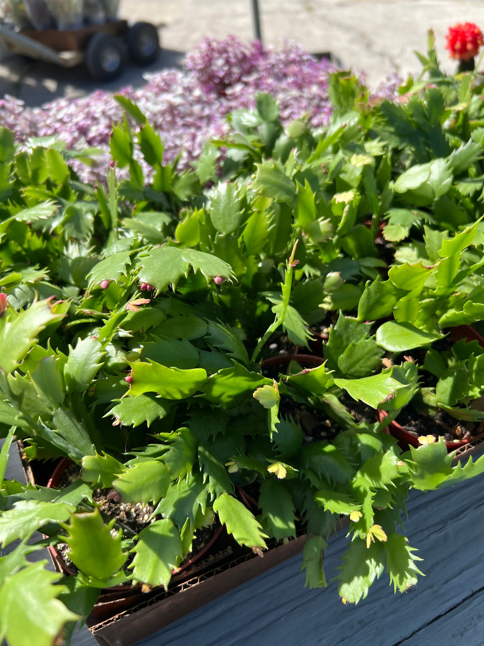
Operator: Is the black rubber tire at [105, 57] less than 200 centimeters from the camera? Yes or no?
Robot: no
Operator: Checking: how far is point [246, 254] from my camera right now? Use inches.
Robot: ~63.7 inches
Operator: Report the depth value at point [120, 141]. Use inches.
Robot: ~68.4 inches
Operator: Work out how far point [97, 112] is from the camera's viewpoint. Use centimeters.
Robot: ~236.9 centimeters
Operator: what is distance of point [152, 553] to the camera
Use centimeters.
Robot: ~138.0 centimeters
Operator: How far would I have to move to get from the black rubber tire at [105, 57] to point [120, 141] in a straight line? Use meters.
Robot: ~2.617 meters
